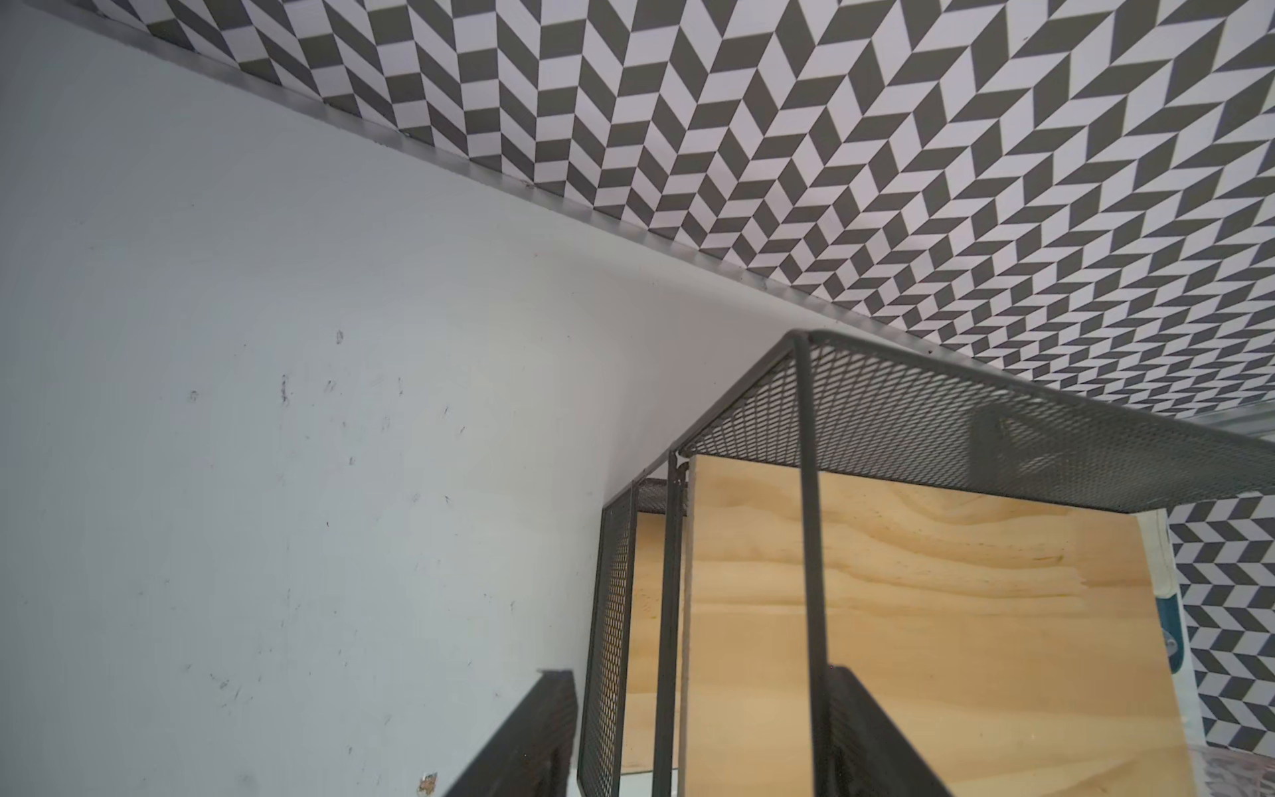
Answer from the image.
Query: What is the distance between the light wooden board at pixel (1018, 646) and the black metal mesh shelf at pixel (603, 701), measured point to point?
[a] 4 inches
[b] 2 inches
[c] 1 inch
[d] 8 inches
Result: [d]
